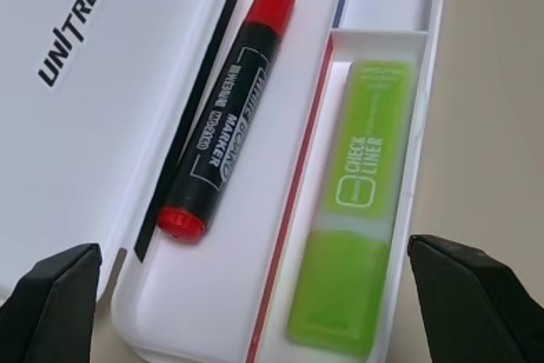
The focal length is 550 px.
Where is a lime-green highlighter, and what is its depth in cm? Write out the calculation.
Pixel: (340, 290)
Opposite edges: (321, 196), (395, 212)
Size in the image = √((395 − 321)² + (212 − 196)²) = 76 px
Actual size ≈ 2.4 cm
Distance = focal length × actual size / size in the image = 550 × 2.4 / 76 = 17.4 cm
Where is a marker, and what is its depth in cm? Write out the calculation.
Pixel: (210, 153)
Opposite edges: (208, 98), (252, 117)
Size in the image = √((252 − 208)² + (117 − 98)²) = 48 px
Actual size ≈ 1.8 cm
Distance = focal length × actual size / size in the image = 550 × 1.8 / 48 = 20.6 cm
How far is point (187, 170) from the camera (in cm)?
19.1
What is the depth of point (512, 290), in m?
0.091
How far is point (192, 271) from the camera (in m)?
0.186
